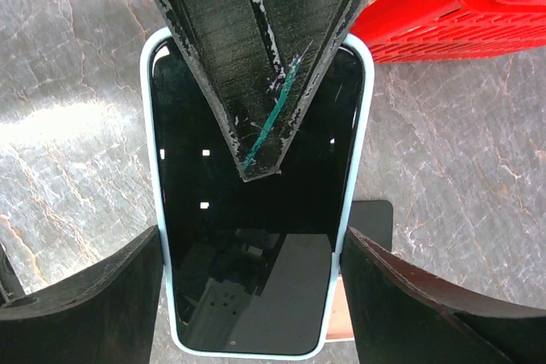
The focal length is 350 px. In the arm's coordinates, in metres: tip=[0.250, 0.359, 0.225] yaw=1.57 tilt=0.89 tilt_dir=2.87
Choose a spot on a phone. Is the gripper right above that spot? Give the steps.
Phone: pixel (251, 233)
Going straight down, the gripper lands at: (253, 235)
Offset right in the picture ≈ -0.003 m
Offset up in the picture ≈ 0.002 m
Picture right, in the arm's axes = (cos(yaw), sin(yaw)) = (cos(1.57), sin(1.57)) = (0.001, 1.000)
Picture up, in the arm's axes = (-sin(yaw), cos(yaw)) = (-1.000, 0.001)
Move = offset right × picture right + offset up × picture up = -0.003 × (0.001, 1.000) + 0.002 × (-1.000, 0.001) = (-0.002, -0.003) m
Target = tip + move = (0.250, 0.359) + (-0.002, -0.003) = (0.248, 0.356) m
Distance to move = √((-0.002)² + (-0.003)²) = 0.004 m
Lined up (within 0.02 m)? 0.004 < 0.02, so yes
